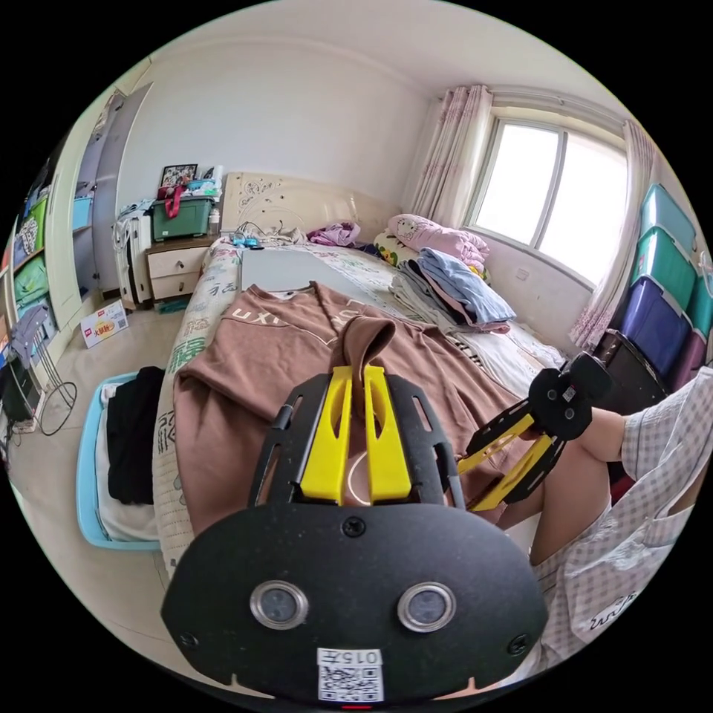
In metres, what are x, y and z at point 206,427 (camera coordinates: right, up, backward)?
(-0.230, -0.096, -0.256)

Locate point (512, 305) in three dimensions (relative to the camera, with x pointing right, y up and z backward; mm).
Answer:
(1507, 564, -1655)

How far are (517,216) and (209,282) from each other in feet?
9.190

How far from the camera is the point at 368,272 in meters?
1.340

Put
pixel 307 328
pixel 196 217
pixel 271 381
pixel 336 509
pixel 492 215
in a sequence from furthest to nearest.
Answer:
1. pixel 492 215
2. pixel 196 217
3. pixel 307 328
4. pixel 271 381
5. pixel 336 509

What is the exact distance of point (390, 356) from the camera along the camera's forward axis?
486mm

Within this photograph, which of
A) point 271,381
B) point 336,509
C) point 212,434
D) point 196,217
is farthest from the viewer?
point 196,217

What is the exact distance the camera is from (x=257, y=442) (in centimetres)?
26.1

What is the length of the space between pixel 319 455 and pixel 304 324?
0.502 metres

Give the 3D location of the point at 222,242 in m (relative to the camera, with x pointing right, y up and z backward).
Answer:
(-1.141, 1.016, -1.351)

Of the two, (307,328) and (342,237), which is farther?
(342,237)

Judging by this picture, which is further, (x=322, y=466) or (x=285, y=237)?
(x=285, y=237)

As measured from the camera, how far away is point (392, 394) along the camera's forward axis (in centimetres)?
9.9

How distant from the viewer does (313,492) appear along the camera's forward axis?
60 millimetres

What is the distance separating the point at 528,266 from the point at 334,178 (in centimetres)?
229.3

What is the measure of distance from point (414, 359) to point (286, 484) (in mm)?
479

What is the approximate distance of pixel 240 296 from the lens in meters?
0.604

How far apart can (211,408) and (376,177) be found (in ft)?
10.023

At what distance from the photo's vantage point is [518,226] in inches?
60.70

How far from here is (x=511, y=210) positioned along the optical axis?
153.7cm

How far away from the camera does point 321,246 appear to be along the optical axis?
1844 millimetres

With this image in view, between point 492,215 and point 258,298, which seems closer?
point 258,298

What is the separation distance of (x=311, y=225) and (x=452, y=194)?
1634 mm
